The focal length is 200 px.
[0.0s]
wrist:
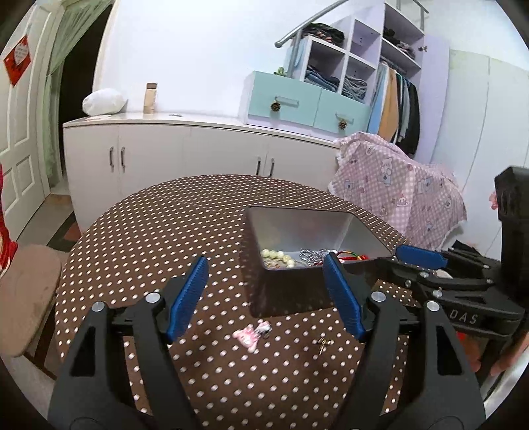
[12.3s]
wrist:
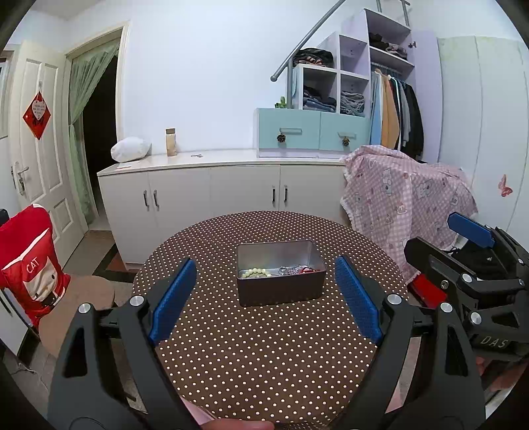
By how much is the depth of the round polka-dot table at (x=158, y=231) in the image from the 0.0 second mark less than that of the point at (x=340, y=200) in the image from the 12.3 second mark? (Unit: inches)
37.7
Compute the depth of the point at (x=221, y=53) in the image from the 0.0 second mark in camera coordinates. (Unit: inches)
40.6
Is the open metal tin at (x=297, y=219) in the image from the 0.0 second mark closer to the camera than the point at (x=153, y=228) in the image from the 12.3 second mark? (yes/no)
Yes
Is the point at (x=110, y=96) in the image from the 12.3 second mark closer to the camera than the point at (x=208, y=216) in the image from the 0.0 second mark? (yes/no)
No
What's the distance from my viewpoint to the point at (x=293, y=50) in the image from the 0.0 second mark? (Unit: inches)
33.9
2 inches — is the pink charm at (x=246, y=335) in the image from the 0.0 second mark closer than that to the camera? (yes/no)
No
